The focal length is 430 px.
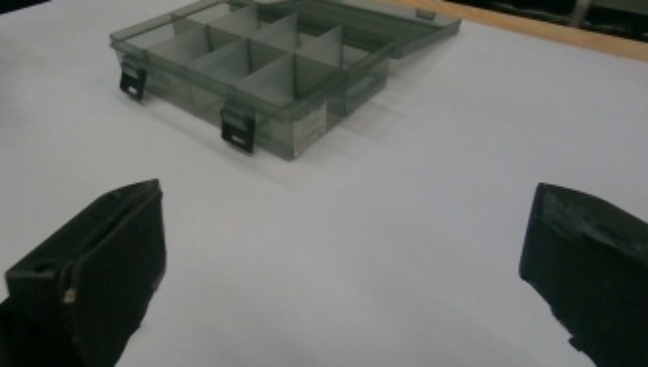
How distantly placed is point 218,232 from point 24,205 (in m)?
0.127

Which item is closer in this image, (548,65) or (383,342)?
(383,342)

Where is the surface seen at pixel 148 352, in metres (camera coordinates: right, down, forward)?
(-0.078, 0.075, 0.183)

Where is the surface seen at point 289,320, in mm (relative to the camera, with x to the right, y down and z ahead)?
(-16, 63, 195)

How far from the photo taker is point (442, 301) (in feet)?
0.666

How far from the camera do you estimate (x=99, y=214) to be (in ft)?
0.241

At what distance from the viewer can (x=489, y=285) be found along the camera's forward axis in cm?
21.0

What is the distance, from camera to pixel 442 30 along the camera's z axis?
0.400 m

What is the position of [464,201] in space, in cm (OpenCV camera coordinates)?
(8.1, 1.0, 25.2)

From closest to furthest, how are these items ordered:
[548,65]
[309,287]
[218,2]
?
[309,287] → [548,65] → [218,2]

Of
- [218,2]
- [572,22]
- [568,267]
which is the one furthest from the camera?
[572,22]

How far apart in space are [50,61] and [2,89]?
0.176ft

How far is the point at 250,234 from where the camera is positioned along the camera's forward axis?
9.19 inches

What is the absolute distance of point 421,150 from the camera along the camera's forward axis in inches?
11.35

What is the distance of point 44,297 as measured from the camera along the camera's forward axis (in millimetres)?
58

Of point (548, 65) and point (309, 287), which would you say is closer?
point (309, 287)

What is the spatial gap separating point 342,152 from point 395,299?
11.5cm

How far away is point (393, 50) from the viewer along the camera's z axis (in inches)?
12.95

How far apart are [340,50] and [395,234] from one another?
189mm

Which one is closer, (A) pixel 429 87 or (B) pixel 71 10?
(A) pixel 429 87

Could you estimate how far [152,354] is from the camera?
18.3 centimetres

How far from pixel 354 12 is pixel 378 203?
290mm

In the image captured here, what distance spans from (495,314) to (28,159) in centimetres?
30.4
